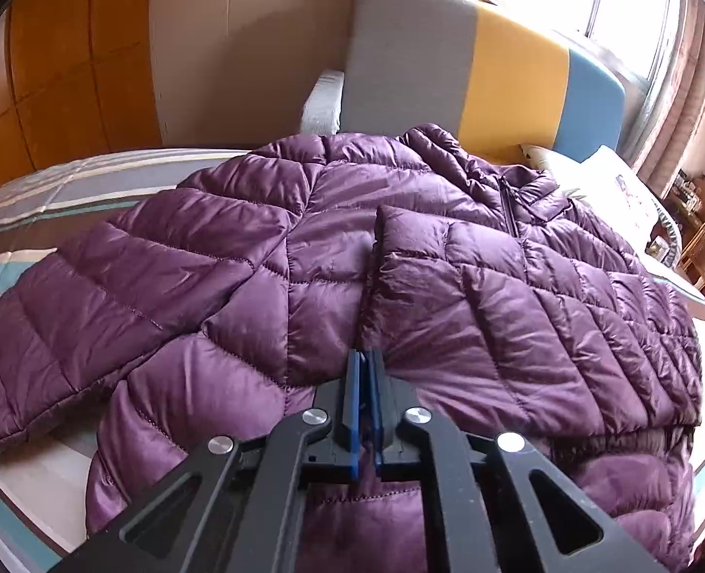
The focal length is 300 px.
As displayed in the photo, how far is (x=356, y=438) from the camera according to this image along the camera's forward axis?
0.07 m

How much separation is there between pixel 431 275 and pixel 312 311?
57mm

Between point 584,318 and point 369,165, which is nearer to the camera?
point 584,318

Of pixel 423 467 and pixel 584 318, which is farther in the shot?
pixel 584 318

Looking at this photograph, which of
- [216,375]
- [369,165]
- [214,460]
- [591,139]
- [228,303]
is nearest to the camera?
[214,460]

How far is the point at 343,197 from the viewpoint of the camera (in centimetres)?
18.9

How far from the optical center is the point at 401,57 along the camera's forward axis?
66.4cm

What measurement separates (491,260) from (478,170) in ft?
0.40

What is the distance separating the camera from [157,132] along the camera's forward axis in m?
1.09

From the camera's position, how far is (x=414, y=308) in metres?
0.13

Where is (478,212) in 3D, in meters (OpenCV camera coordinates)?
(0.095, -0.056, 0.208)

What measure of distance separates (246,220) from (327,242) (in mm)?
51

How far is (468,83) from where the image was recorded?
69.5 centimetres

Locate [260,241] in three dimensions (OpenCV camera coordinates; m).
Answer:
(-0.050, -0.025, 0.156)

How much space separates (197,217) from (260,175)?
0.175ft

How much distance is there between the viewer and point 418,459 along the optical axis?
65 millimetres

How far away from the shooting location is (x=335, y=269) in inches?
5.97

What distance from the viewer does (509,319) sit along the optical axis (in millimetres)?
125

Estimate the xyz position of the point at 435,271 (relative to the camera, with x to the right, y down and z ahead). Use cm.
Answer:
(3.9, -0.7, 13.6)

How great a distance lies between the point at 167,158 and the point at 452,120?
81.1cm

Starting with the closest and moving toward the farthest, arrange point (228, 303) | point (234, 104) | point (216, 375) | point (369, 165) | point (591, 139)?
point (216, 375) → point (228, 303) → point (369, 165) → point (591, 139) → point (234, 104)

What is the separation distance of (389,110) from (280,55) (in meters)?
0.56

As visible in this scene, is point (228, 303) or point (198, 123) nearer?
point (228, 303)
